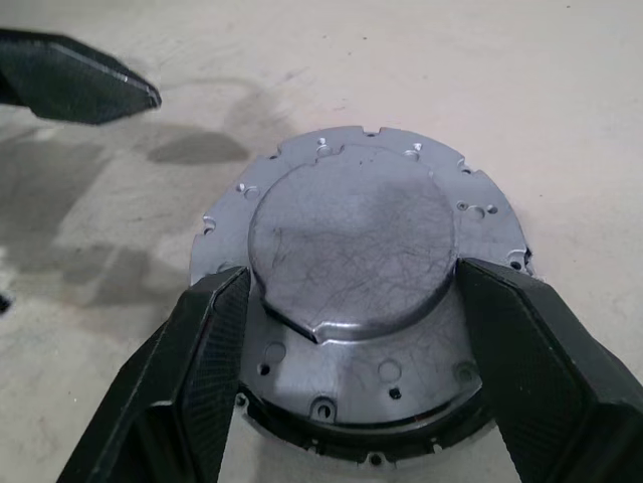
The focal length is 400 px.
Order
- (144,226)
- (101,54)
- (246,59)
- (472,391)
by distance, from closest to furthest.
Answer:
(472,391) < (101,54) < (144,226) < (246,59)

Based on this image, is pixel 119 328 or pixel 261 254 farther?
pixel 119 328

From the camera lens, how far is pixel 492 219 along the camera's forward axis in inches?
4.45

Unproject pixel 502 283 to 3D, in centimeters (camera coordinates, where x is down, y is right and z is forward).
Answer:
(0.9, 3.8, 8.1)

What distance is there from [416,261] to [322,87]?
15.4 centimetres

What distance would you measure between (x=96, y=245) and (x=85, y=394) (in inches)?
2.62

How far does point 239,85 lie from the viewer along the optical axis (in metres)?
0.233

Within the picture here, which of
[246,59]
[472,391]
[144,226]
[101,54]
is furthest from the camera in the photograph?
[246,59]

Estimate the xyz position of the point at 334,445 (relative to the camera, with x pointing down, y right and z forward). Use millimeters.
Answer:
(47, 4, 92)

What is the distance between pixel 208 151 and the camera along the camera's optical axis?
202 mm

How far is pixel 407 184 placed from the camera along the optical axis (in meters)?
0.116

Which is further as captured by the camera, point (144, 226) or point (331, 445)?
point (144, 226)

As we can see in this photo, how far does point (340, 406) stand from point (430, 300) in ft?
0.106

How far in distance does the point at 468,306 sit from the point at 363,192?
4.3cm

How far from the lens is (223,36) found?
0.879 feet

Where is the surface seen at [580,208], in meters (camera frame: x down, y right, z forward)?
(-0.013, 0.103, 0.152)

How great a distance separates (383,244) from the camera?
4.09 inches

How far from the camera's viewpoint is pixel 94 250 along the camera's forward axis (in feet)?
0.561

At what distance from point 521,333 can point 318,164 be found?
76 mm

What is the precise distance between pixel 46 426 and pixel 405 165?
143mm

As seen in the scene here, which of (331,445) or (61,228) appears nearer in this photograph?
(331,445)

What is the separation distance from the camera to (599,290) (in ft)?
0.434

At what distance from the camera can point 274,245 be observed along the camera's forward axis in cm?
10.7
